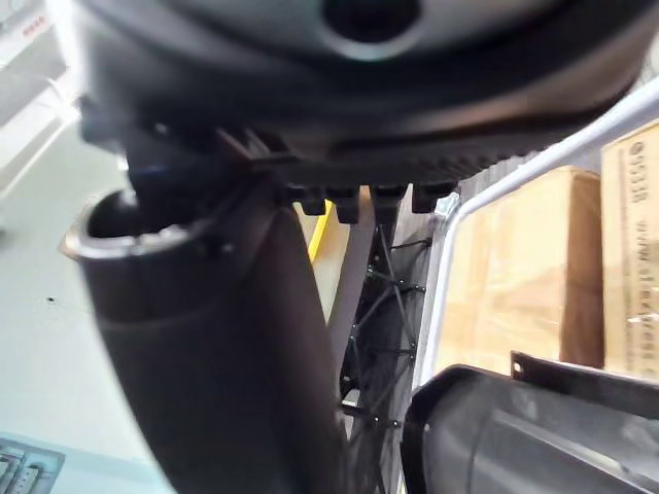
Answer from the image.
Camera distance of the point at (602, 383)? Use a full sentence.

The range from the camera to the point at (602, 383) is 4.4 inches.

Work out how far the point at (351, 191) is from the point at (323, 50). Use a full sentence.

distance from the point at (351, 191) to the point at (323, 50) is roughly 2.6 inches

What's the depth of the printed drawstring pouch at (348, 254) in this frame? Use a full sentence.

I can't spot any printed drawstring pouch.

